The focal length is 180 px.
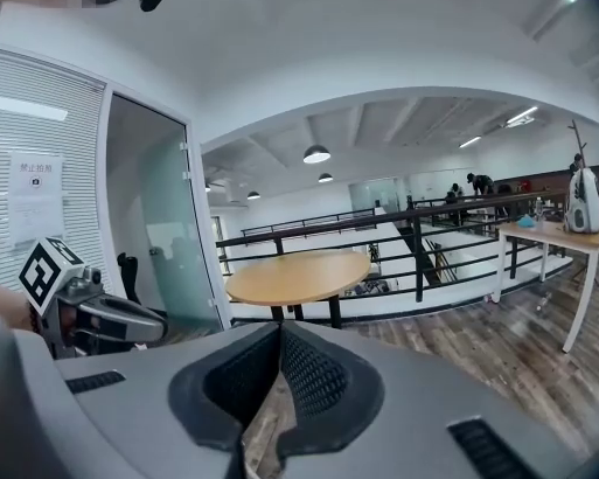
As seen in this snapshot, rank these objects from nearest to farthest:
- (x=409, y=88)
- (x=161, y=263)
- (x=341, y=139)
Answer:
1. (x=409, y=88)
2. (x=161, y=263)
3. (x=341, y=139)

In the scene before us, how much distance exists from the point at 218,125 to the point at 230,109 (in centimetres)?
22.5

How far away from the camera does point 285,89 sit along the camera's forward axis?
144.0 cm

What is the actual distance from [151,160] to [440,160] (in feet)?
29.337

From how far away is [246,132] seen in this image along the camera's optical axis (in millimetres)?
1715

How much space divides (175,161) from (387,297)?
2.716 m

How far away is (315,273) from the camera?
3.455ft

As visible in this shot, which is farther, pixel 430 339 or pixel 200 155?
pixel 200 155

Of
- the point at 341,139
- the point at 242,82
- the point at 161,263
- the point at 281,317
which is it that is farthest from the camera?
the point at 341,139

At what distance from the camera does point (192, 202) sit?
1.614 metres

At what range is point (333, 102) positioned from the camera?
143.5cm

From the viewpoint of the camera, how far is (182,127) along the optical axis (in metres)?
1.488

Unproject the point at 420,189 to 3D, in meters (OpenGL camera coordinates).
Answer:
(5.001, 1.977, -6.411)

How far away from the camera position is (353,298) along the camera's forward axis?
175.3 cm

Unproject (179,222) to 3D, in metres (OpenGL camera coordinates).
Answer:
(-1.312, 0.180, -1.675)

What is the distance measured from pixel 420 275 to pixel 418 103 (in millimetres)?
4668

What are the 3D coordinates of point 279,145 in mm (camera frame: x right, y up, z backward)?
(-588, 2949, -5093)

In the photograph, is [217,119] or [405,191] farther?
[405,191]

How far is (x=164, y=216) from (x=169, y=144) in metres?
0.835

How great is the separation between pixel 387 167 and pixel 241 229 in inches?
267.39

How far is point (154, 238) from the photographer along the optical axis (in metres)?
1.761

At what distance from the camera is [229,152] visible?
4.810 m

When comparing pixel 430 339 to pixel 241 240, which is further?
pixel 241 240
